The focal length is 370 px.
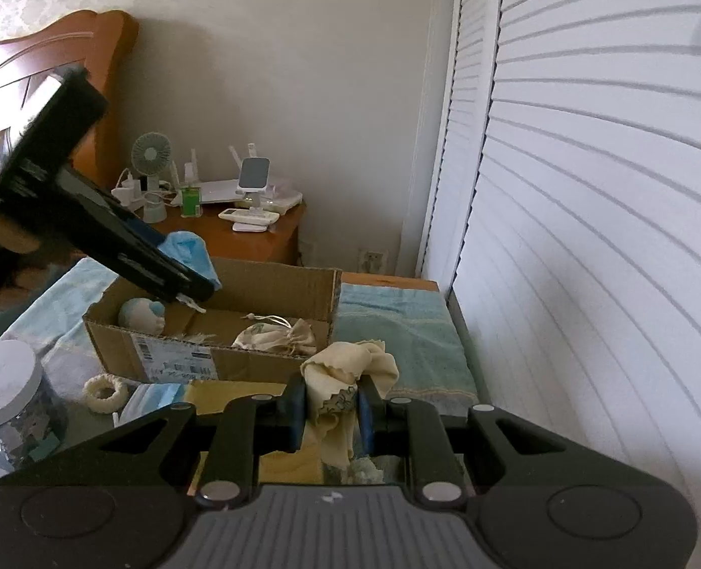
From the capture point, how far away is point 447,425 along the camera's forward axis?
91 mm

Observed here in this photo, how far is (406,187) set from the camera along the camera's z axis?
1.00 meters

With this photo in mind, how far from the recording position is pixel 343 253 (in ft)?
3.62

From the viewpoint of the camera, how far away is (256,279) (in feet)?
1.30

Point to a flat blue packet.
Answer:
[154,399]

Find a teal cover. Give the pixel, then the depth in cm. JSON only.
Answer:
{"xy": [396, 323], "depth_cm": 43.1}

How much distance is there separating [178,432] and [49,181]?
0.17 m

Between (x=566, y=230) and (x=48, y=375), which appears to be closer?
(x=566, y=230)

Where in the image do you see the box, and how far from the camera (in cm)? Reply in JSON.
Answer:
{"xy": [265, 278], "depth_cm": 39.6}

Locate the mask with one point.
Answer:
(192,250)

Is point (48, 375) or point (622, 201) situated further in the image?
point (48, 375)

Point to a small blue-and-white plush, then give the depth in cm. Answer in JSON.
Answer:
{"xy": [141, 316], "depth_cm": 32.2}

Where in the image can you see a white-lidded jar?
(8, 404)

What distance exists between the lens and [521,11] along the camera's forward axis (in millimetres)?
298

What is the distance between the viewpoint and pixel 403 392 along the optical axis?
1.097 ft

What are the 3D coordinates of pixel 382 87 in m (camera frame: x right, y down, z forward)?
(0.088, -0.508, 0.871)

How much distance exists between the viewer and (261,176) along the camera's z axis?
30.76 inches

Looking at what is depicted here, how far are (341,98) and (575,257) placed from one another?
0.82 m

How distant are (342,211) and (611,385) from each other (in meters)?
0.92

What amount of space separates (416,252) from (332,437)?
0.96 m

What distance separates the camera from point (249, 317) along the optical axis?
1.329 feet

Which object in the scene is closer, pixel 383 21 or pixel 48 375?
pixel 48 375

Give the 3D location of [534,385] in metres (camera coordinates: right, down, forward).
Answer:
(0.148, 0.079, 0.269)
